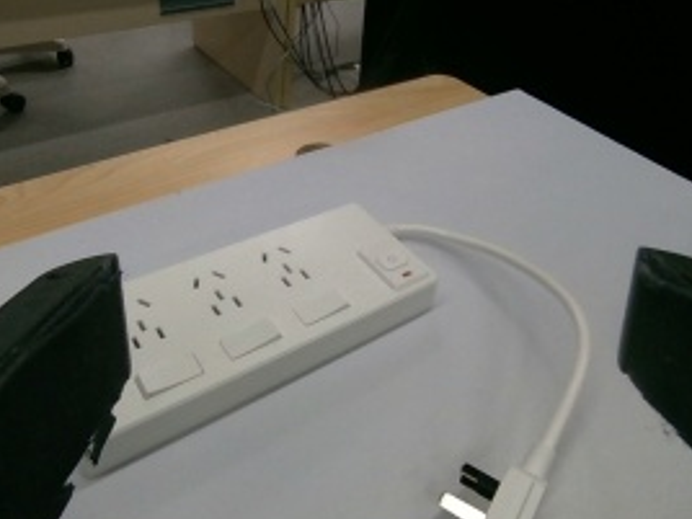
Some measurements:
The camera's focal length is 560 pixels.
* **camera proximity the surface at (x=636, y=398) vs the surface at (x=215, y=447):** The surface at (x=215, y=447)
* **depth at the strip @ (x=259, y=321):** 29.4cm
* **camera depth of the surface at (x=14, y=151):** 146.3cm
